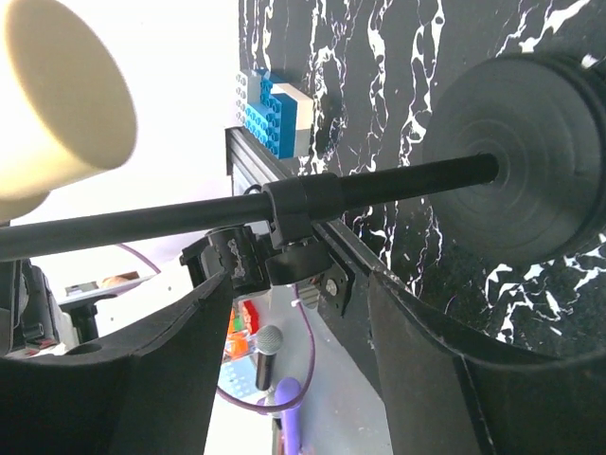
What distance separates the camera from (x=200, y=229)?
14.9 centimetres

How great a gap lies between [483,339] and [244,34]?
0.545 meters

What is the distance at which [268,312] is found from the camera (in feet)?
2.324

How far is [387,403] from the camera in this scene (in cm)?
11.7

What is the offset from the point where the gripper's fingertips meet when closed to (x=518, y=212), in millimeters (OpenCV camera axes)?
(118, -30, 51)

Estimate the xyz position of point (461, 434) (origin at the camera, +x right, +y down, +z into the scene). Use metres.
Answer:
(0.028, 0.037, 0.066)

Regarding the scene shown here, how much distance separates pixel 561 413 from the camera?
44 millimetres

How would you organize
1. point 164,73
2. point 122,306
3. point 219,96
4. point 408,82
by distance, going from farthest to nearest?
point 219,96, point 164,73, point 122,306, point 408,82

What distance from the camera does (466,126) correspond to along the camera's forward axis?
0.217 metres

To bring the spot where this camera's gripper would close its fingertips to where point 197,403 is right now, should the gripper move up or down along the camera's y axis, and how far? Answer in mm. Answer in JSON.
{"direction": "down", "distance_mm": 28}

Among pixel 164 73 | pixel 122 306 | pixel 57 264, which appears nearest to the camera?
pixel 122 306

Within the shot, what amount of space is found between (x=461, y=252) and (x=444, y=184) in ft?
0.308

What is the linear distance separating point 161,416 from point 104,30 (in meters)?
0.584

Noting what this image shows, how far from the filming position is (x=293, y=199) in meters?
0.151

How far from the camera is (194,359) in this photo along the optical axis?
0.326ft

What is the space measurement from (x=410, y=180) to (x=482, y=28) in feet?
0.364

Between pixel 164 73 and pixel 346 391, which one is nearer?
pixel 346 391

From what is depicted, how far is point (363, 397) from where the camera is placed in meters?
0.441

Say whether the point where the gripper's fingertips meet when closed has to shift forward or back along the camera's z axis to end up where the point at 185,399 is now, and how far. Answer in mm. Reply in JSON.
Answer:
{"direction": "back", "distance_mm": 57}

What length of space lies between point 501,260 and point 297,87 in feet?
0.973

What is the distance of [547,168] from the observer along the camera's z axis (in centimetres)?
18.2

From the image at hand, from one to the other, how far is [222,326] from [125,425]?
7.0 cm

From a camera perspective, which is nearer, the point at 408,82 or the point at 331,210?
the point at 331,210

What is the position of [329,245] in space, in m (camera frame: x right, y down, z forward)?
(0.030, 0.017, 0.438)

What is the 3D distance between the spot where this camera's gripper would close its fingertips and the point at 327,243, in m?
0.294

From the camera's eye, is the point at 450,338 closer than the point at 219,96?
Yes

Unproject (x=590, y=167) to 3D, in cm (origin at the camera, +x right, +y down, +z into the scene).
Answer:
(13.1, -2.9, 16.7)
